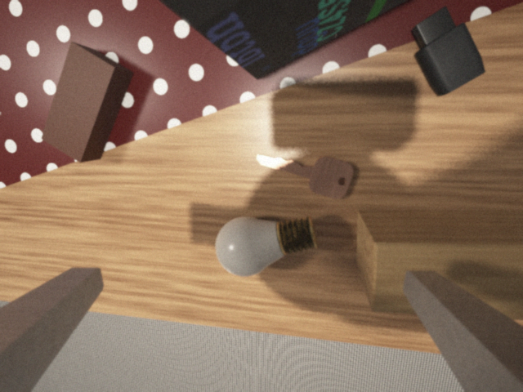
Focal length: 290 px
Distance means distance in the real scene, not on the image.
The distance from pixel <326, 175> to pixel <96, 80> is 120 mm.
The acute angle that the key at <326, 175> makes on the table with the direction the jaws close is 14 degrees.
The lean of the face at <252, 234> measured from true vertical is 40 degrees.
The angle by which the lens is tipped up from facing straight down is 17 degrees.
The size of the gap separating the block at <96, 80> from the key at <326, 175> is 78 mm.
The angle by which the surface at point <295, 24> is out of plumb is 0 degrees.
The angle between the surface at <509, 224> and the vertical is 0 degrees.
